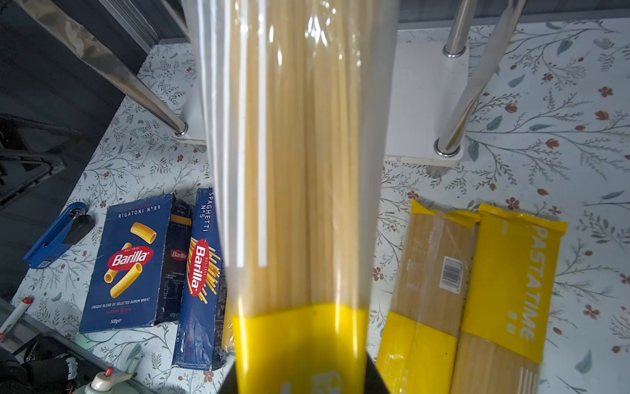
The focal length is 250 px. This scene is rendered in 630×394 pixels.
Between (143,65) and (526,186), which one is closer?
(526,186)

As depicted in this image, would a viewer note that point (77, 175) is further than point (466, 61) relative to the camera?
Yes

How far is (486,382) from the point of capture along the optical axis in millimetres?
268

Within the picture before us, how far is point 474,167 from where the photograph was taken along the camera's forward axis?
15.08 inches

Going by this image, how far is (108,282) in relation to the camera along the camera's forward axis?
378mm

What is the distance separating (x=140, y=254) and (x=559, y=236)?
58.6 centimetres

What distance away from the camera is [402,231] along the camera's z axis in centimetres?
37.4

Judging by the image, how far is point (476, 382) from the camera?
270mm

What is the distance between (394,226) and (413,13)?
0.429 m

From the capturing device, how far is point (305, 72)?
59mm

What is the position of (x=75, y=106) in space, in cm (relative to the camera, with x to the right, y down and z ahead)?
(-61.7, -21.8, 61.0)

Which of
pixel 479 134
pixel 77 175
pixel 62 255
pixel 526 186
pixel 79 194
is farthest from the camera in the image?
pixel 77 175

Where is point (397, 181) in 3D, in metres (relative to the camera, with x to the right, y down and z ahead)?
(0.131, -0.023, 0.403)

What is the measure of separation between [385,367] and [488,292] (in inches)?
5.82

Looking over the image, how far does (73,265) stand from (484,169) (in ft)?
2.608

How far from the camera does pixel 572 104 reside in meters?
0.382

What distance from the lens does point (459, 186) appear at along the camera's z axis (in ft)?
1.241

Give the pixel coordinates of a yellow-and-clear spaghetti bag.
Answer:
[293,156]
